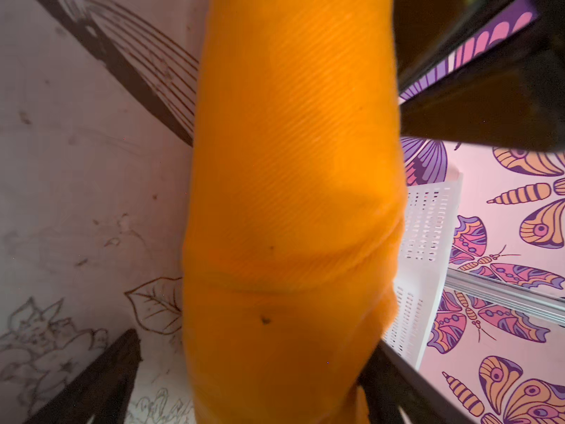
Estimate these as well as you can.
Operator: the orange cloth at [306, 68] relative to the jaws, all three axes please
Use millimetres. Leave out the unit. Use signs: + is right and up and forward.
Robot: 12, 90, -2
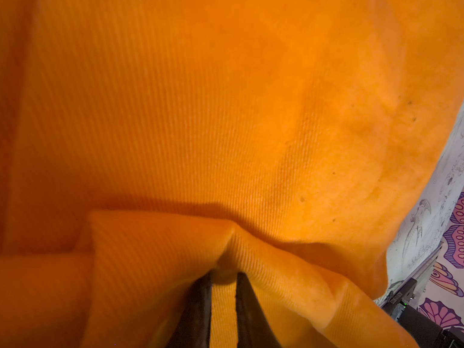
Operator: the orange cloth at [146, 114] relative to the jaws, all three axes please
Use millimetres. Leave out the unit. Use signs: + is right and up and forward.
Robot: -23, 74, -3
